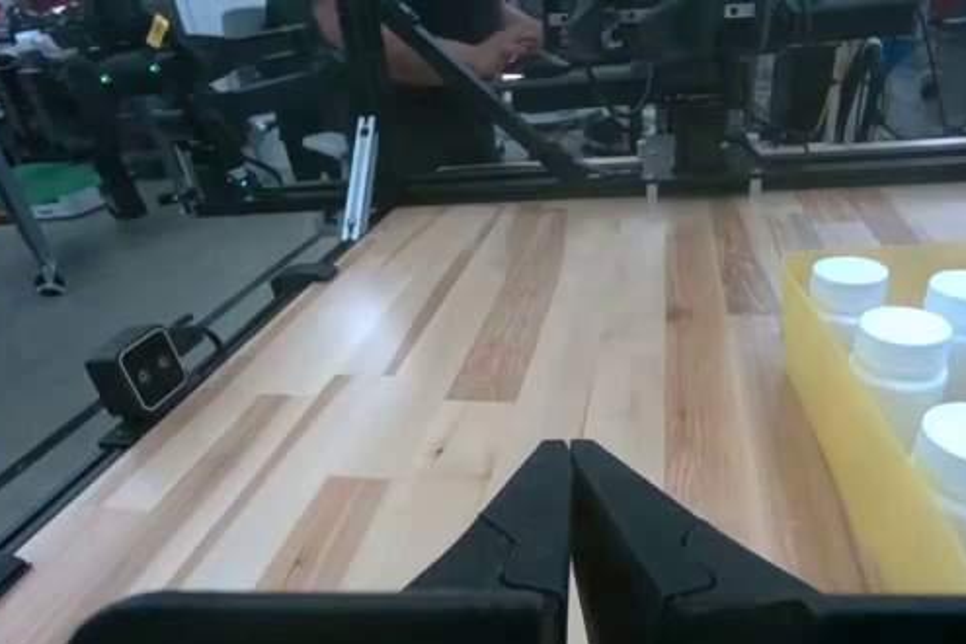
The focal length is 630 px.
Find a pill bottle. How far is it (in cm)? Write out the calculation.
Position in the image: (849, 276)
Endpoints: (823, 319), (865, 260)
Apparent span = sqrt((865 - 823)**2 + (319 - 260)**2) = 72 px
Real span ~ 3.8 cm
Depth = focal length * real span / apparent span = 630 * 3.8 / 72 = 33.2 cm
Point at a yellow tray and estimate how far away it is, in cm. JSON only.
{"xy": [920, 563], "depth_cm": 20.7}
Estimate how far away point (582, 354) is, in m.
0.426
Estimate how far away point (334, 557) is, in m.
0.292
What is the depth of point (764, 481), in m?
0.304
